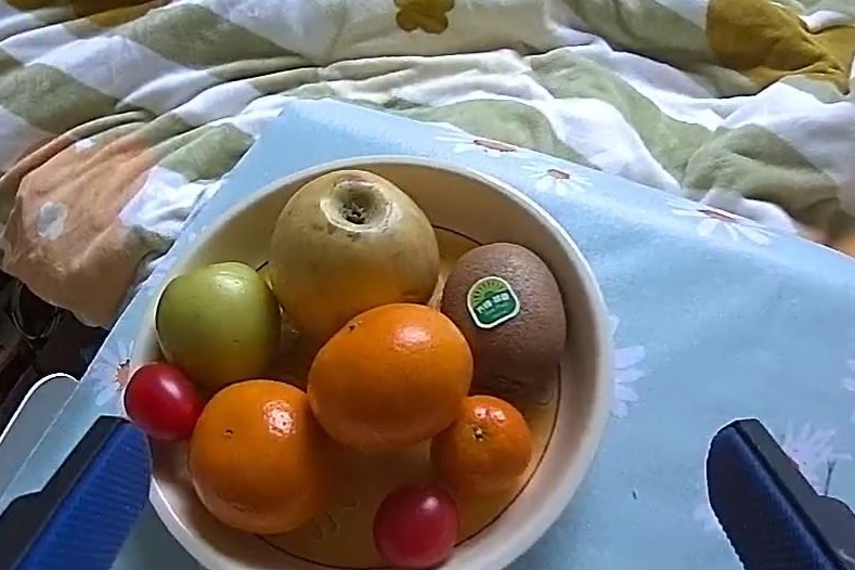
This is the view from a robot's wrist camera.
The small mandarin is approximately 3.8 cm in width.
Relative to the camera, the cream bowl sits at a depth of 24.3 cm.
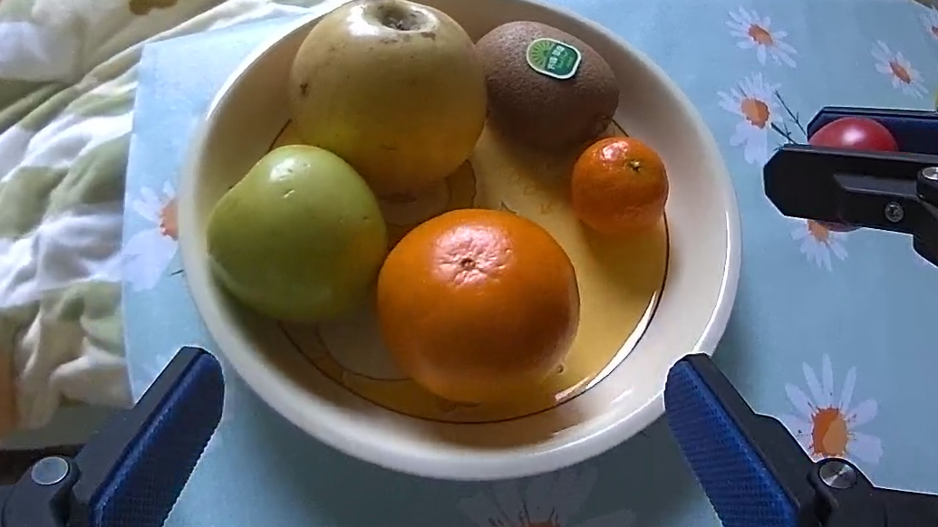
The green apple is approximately 5.2 cm in width.
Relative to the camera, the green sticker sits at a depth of 20.9 cm.
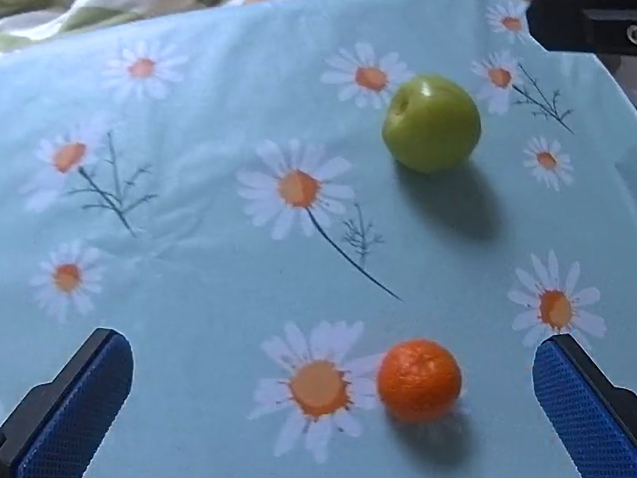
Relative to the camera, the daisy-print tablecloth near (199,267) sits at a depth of 22.4 cm.
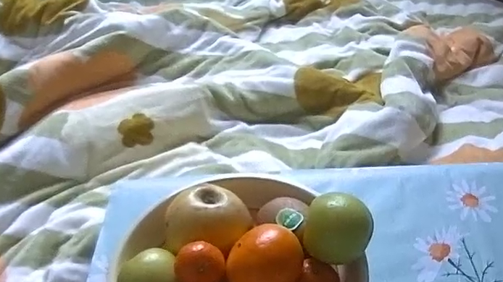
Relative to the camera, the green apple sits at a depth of 31.5 cm.
